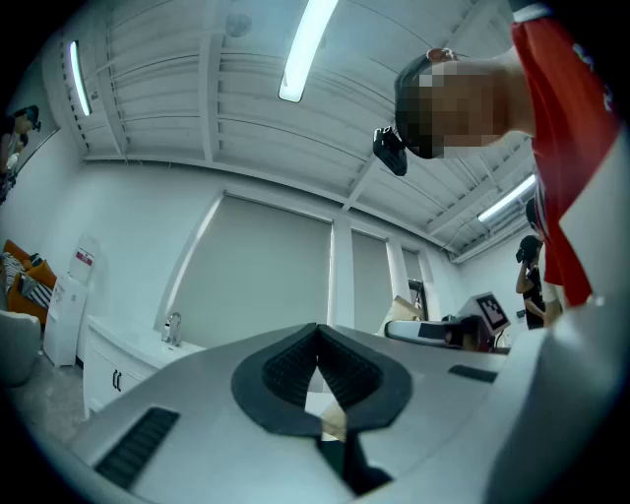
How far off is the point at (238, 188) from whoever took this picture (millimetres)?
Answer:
Close to 1660 mm.
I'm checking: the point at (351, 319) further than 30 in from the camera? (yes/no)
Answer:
Yes
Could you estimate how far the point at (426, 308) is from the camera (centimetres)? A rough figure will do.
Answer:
The camera is 209 cm from the point at (426, 308).
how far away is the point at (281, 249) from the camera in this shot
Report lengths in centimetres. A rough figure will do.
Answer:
I'd say 165 cm.
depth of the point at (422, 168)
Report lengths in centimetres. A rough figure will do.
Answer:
Somewhere near 150 cm.
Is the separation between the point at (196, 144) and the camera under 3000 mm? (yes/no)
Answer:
Yes
